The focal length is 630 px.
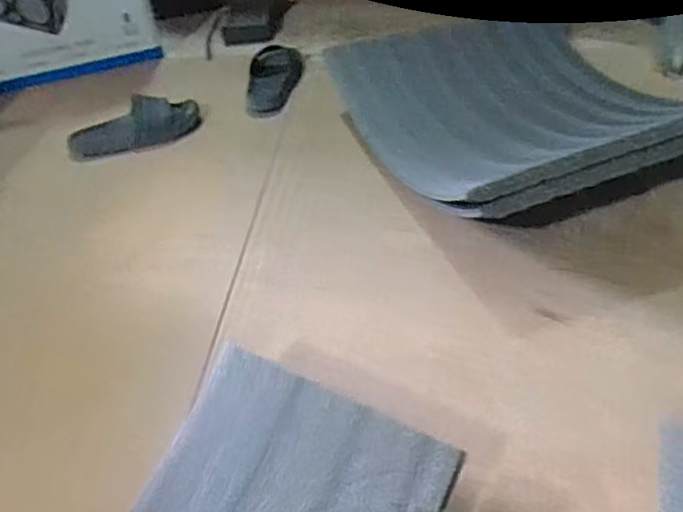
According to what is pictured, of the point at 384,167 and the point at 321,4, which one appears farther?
the point at 321,4

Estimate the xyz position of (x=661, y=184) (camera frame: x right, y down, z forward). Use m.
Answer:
(0.518, -0.115, 1.016)

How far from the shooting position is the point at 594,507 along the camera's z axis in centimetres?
63.3

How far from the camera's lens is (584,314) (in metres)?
0.823

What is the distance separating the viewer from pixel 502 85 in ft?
4.000

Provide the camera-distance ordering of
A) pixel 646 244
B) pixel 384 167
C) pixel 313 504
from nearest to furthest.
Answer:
pixel 313 504
pixel 646 244
pixel 384 167

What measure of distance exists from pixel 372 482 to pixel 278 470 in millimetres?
94

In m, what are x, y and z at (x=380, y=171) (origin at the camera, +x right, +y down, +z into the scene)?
(0.069, -0.149, 1.104)

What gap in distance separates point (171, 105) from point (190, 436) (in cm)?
85.7

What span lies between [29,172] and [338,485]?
967 millimetres

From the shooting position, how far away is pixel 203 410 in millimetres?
672

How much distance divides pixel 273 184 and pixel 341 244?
214 millimetres

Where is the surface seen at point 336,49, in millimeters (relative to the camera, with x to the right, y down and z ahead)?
(-11, -427, 1300)

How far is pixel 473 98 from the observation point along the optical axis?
3.968 feet

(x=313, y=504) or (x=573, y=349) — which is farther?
(x=573, y=349)

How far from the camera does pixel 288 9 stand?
1.847m

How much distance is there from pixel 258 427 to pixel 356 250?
1.273 ft

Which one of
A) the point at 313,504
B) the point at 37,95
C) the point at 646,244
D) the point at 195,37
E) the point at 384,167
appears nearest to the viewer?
the point at 313,504

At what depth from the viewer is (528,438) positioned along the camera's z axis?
2.302ft

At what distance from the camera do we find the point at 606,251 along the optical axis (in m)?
0.906

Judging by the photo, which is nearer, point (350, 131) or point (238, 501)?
point (238, 501)

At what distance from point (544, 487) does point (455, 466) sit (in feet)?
0.432

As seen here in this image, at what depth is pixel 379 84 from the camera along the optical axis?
124.5cm
